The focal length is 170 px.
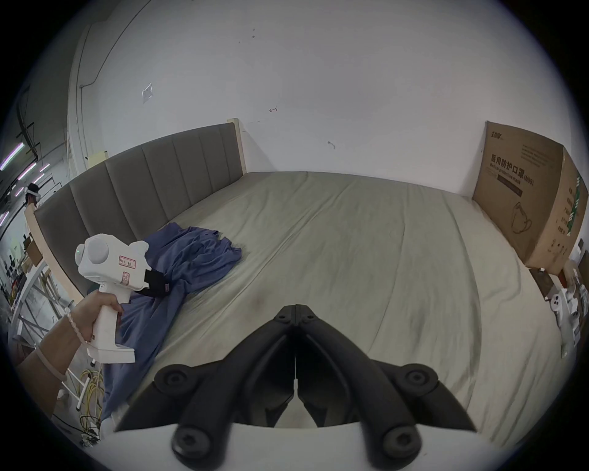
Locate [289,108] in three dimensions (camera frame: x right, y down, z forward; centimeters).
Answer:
(-2.6, -71.1, 80.8)

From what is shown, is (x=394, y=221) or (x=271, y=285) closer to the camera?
(x=271, y=285)

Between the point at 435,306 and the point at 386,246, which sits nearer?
the point at 435,306

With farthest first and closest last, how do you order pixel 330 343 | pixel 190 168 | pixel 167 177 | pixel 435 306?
1. pixel 190 168
2. pixel 167 177
3. pixel 435 306
4. pixel 330 343

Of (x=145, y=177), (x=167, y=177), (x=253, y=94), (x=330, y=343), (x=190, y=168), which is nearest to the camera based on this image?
(x=330, y=343)

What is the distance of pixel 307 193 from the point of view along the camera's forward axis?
70.3 cm

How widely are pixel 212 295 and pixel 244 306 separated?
0.081 metres

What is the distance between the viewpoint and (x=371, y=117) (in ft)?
2.297

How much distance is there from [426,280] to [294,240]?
33.5 centimetres

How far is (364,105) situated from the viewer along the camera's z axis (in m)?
0.671

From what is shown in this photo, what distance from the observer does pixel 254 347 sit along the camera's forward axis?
0.065 meters

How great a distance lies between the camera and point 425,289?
0.931 feet

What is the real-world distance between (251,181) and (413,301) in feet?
2.986

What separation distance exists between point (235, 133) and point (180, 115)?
0.668 meters

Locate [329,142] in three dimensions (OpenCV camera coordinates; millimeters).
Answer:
(193, -512, 859)

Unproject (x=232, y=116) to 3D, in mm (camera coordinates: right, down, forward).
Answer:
(-408, -785, 921)

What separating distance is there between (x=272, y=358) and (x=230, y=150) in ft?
3.566

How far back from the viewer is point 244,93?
0.808 m

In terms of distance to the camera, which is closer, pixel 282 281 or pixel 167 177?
pixel 282 281

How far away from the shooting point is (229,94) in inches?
32.58

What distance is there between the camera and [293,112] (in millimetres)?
816

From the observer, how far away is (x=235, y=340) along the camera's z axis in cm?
24.4

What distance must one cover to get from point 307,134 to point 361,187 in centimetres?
44.1
